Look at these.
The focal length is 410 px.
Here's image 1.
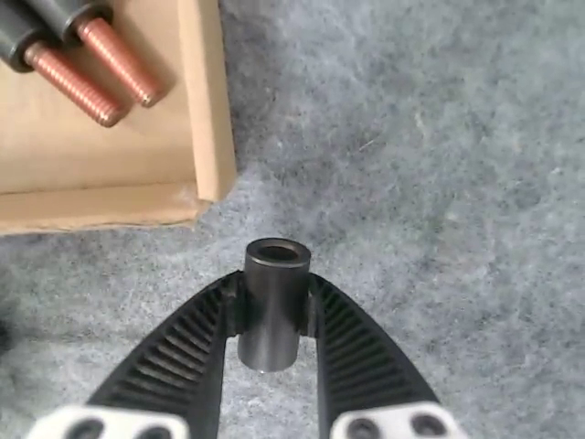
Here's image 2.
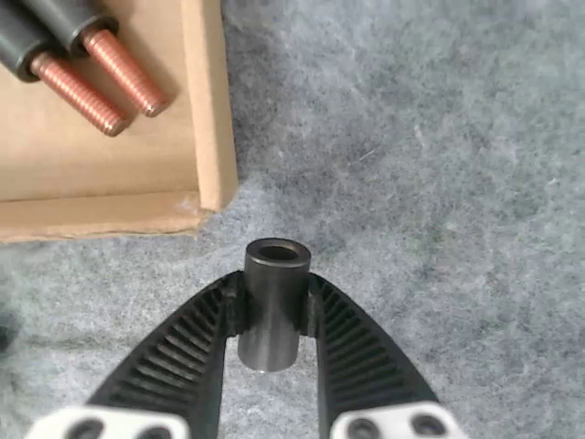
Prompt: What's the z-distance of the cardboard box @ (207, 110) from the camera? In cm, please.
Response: 10.8 centimetres

